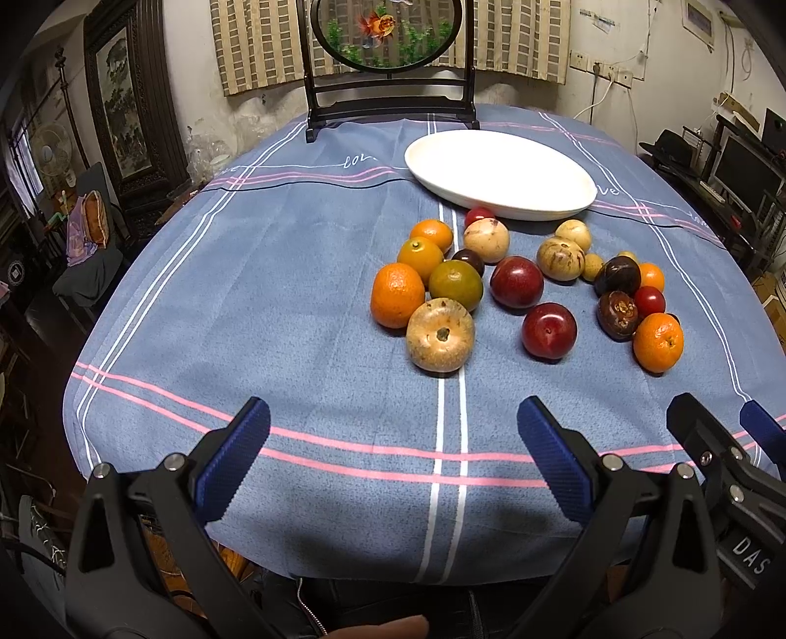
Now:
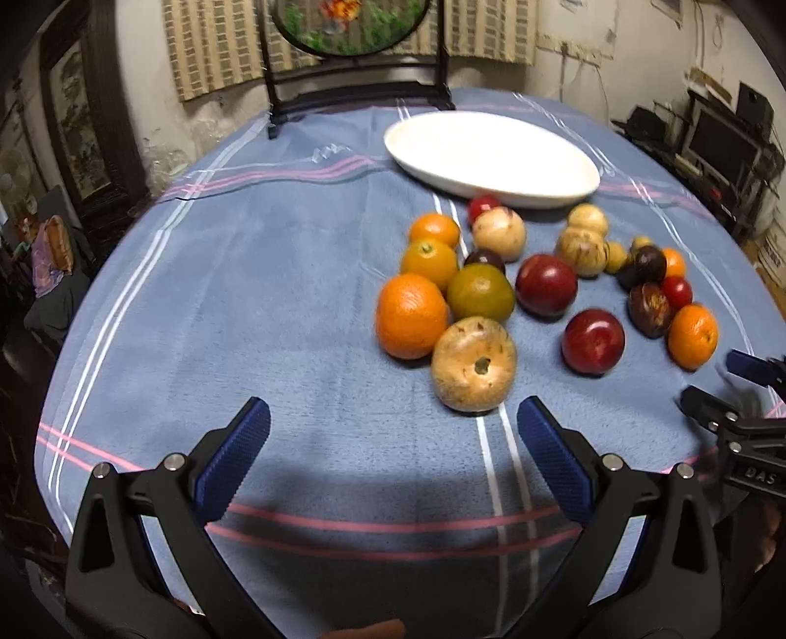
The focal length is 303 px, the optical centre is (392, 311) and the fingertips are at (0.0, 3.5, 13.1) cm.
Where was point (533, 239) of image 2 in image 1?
[521, 247]
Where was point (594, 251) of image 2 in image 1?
[566, 258]
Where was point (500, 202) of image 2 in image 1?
[493, 214]
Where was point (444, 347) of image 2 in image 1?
[414, 317]
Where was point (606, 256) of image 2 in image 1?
[580, 264]
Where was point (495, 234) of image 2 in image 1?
[479, 239]
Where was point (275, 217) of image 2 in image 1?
[306, 213]
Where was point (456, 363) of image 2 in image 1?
[421, 329]
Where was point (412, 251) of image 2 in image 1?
[406, 246]
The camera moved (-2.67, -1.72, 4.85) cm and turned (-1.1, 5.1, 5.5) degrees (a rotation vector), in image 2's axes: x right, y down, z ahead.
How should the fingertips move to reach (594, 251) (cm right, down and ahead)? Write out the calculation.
Match in image 1: (566, 258)
Lens distortion: too large to triangulate
Estimated depth ≈ 18.3 cm
Right of the camera ≈ 14.8 cm
Down from the camera ≈ -4.4 cm
Offset = (right, down, depth) − fingertips = (14.8, -4.4, 18.3) − (0.0, 3.5, 13.1) = (14.8, -7.9, 5.2) cm
Between the fingers? no
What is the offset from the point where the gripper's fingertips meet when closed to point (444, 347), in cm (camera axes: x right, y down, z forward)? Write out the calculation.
Match in image 1: (414, 317)
Lens distortion: small
Corrected for the turn = (414, 317) rotated by (1.1, -5.1, -5.5) degrees = (387, 310)
Disparity in x = 387 − 444 = -57 px
Pixels from centre = 387 − 392 = -5 px
Depth = (focal length × move right − pixels from centre × move ahead) / disparity = (303 × (-2.67) − (-5) × 4.85) / (-57) = (-809.01 − (-24.25)) / (-57) = -784.76 / (-57) = 13.8 cm
Right of the camera = (x − centre x) × depth / focal length = (444 − 392) × 13.8 / 303 = 2.4 cm
Down from the camera = (y − centre y) × depth / focal length = (347 − 311) × 13.8 / 303 = 1.6 cm
Offset = (right, down, depth) − fingertips = (2.4, 1.6, 13.8) − (0.0, 3.5, 13.1) = (2.4, -1.9, 0.7) cm
Between the fingers? maybe
